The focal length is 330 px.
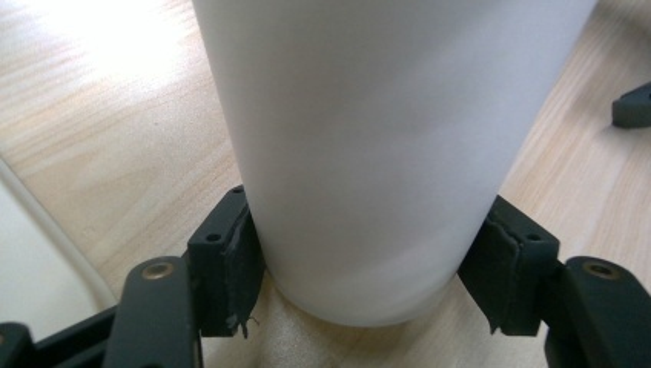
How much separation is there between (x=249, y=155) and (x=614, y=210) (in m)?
0.144

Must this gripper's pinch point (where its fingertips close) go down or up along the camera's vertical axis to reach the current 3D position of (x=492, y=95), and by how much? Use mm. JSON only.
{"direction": "up", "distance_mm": 19}

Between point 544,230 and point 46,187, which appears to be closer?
point 544,230

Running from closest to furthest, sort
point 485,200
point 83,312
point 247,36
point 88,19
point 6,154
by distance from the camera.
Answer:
point 247,36 → point 485,200 → point 83,312 → point 6,154 → point 88,19

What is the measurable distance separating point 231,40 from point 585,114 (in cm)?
17.9

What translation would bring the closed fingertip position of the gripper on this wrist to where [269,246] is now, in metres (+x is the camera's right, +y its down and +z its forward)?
(-0.022, 0.007, -0.037)

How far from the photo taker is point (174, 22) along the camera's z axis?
0.167 m

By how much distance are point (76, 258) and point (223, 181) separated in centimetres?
5.0

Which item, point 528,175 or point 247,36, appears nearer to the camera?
point 247,36

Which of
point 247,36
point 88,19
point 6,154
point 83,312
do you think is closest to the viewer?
point 247,36

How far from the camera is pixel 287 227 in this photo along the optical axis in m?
0.065

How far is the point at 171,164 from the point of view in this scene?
0.401 feet

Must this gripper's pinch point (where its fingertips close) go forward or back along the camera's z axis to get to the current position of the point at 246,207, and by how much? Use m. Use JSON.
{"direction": "back", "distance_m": 0.033}

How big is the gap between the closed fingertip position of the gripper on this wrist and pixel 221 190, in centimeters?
4.7

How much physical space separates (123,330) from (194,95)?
111mm

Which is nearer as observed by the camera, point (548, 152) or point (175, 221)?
point (175, 221)

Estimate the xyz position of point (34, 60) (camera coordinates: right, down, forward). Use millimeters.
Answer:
(-127, -54, 144)

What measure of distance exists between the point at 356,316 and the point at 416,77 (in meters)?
0.061

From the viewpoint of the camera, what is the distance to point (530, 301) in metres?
0.068

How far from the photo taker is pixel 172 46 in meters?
0.156

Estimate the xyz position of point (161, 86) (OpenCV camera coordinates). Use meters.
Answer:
(-0.070, -0.042, 0.142)

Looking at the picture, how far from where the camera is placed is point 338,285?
72mm

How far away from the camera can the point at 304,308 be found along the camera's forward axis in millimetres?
98

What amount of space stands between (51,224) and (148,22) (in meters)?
0.111

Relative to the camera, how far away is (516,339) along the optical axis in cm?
9.9

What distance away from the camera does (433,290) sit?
0.080 m

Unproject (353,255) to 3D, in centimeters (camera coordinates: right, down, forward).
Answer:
(0.5, 1.4, 6.4)
